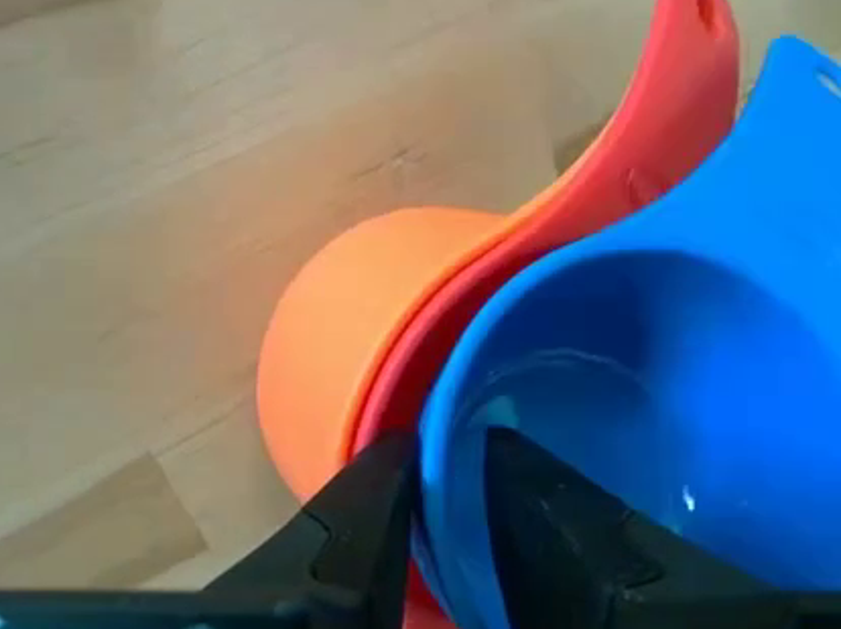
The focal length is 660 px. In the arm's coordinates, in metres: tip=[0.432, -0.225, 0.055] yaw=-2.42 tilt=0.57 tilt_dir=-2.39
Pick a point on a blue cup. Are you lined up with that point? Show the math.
Blue cup: at (677, 350)
Going straight down, the gripper lands at: (301, 355)
Error right in the image ≈ 0.051 m
Error up in the image ≈ 0.010 m
Image right, in the arm's axes = (cos(yaw), sin(yaw)) = (cos(-2.42), sin(-2.42)) = (-0.751, -0.661)
Image up, in the arm's axes = (-sin(yaw), cos(yaw)) = (0.661, -0.751)
Move = error right × image right + error up × image up = 0.051 × (-0.751, -0.661) + 0.010 × (0.661, -0.751) = (-0.032, -0.041) m
New position = tip + move = (0.432, -0.225) + (-0.032, -0.041) = (0.400, -0.266) m
Length of the move = √((-0.032)² + (-0.041)²) = 0.052 m
Lined up (within 0.02 m)? 0.052 ≥ 0.02, so no
